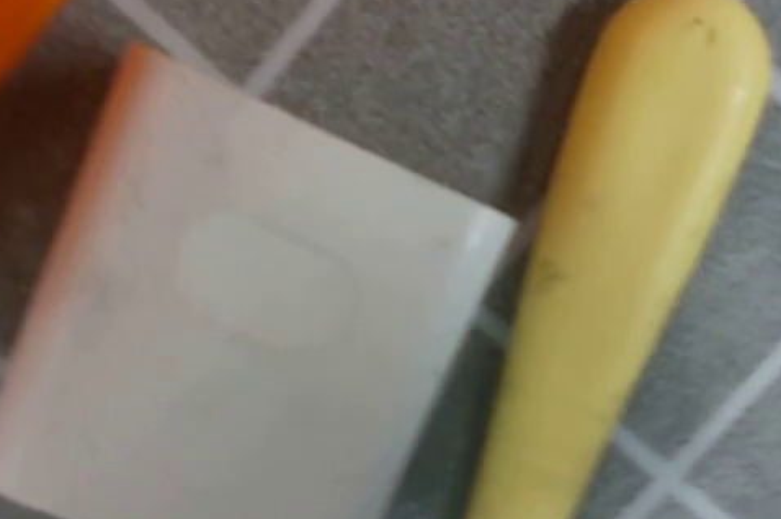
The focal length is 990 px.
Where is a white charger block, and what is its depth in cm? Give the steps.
Position in the image: (258, 297)
Endpoints: (49, 259), (419, 428)
Size in the image = √((419 - 49)² + (428 - 259)²) = 407 px
Physical size ≈ 4.4 cm
Depth = focal length · physical size / size in the image = 990 · 4.4 / 407 = 10.7 cm
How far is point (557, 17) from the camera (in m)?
0.13
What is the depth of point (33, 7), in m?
0.11
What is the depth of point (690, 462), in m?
0.14
